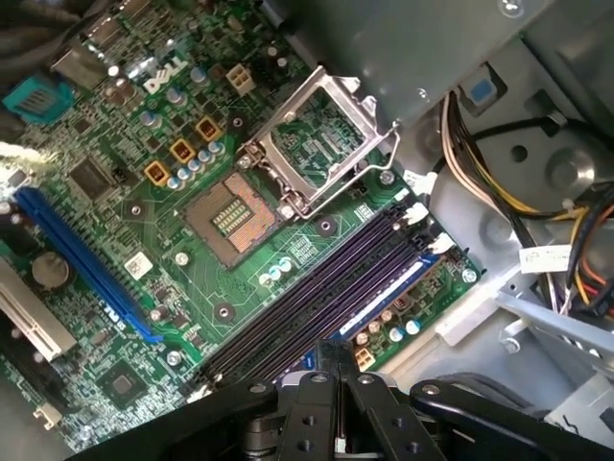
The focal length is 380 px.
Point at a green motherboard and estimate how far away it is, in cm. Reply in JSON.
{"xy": [109, 163], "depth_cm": 21.1}
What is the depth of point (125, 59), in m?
0.208
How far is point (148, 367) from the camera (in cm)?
21.6
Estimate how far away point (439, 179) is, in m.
0.221
